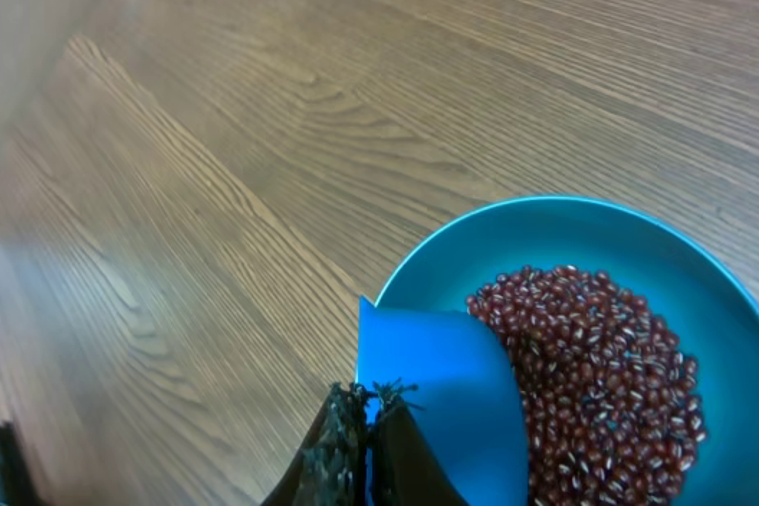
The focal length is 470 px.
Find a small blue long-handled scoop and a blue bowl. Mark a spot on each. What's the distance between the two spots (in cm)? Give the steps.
Small blue long-handled scoop: at (430, 348), depth ≈ 13.9 cm
Blue bowl: at (542, 232), depth ≈ 23.1 cm
Difference in the image plane ≈ 7.6 cm
Depth difference = 23.1 − 13.9 = 9.2 cm
Distance = √(difference in the image plane² + depth difference²) = √(7.6² + 9.2²) = 11.9 cm
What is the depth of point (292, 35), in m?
0.472
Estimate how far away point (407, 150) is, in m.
0.372
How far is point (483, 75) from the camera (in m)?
0.360
